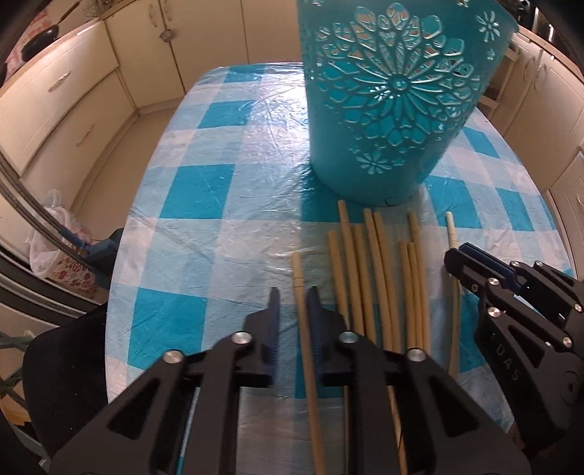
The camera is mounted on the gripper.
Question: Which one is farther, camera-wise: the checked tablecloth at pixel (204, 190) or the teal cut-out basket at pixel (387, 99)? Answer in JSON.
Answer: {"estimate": "checked tablecloth"}

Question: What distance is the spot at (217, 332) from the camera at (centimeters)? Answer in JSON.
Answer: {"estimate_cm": 11.8}

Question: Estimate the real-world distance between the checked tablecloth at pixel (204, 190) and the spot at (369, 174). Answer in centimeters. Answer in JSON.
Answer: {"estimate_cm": 12.3}

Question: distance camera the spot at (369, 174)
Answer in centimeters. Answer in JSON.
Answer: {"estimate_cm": 12.7}

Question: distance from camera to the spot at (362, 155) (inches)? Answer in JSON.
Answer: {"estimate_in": 4.6}

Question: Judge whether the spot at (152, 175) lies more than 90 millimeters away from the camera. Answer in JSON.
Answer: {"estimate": true}

